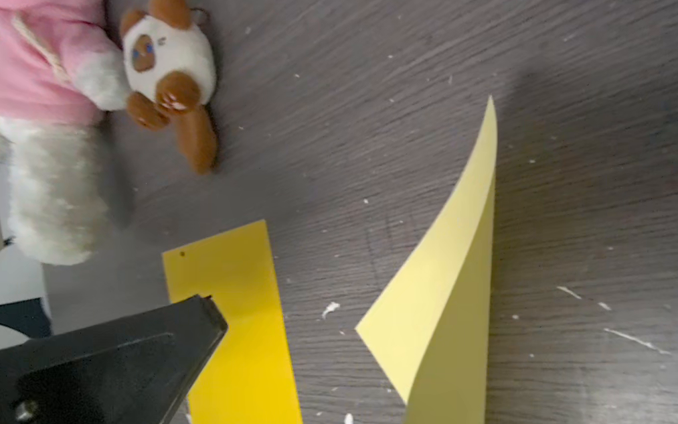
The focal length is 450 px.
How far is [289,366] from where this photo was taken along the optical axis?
295 millimetres

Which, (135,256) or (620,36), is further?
(135,256)

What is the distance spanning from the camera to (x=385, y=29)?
218 mm

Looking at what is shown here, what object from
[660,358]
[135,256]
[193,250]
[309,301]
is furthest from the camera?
[135,256]

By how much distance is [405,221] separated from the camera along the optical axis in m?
0.219

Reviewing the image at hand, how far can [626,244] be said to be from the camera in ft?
0.482

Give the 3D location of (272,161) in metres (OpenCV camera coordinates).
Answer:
(-0.039, -0.029, 0.290)

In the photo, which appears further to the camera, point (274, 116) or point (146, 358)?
point (274, 116)

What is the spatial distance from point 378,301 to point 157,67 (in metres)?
0.197

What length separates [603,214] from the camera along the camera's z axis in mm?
152

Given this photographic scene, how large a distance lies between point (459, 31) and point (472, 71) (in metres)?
0.018

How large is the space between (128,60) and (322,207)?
0.171 meters

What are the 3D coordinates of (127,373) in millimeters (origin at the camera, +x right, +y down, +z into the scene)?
(-75, 55, 180)

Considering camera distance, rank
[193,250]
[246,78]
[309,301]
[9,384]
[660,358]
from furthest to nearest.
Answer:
1. [193,250]
2. [246,78]
3. [309,301]
4. [9,384]
5. [660,358]

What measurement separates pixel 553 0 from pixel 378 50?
0.286ft

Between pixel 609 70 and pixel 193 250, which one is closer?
pixel 609 70

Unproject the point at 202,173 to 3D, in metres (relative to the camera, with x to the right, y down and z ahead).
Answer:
(-0.092, -0.025, 0.334)

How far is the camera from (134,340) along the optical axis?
0.179 m

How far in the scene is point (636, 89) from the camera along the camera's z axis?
0.141 meters

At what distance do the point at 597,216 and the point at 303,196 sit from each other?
16.5cm

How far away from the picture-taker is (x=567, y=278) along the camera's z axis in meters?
0.163

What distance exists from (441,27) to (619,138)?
0.090 m

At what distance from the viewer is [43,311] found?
0.687m
